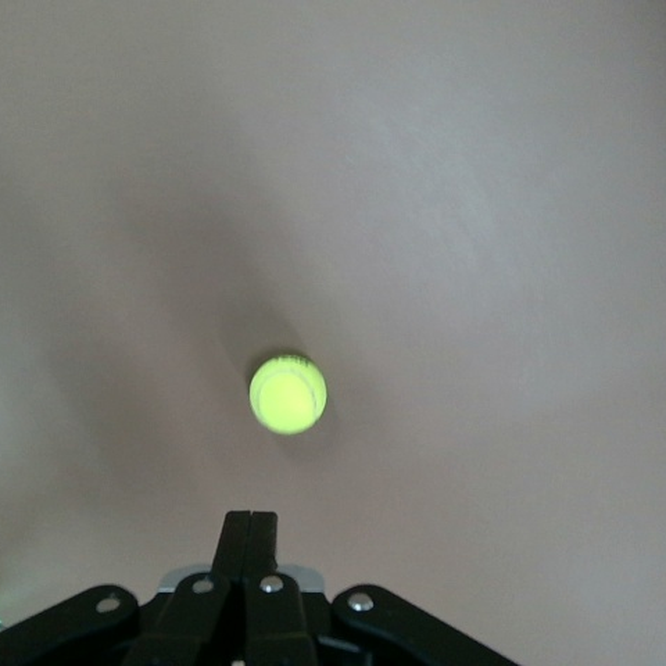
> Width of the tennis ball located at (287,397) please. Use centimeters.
Approx. 6.4 centimeters.
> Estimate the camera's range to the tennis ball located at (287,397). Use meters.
Approx. 0.441 meters.
